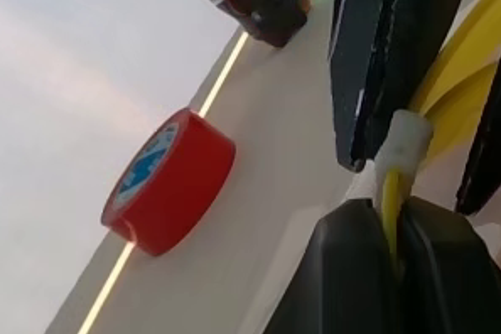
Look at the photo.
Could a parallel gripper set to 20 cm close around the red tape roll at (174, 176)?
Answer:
yes
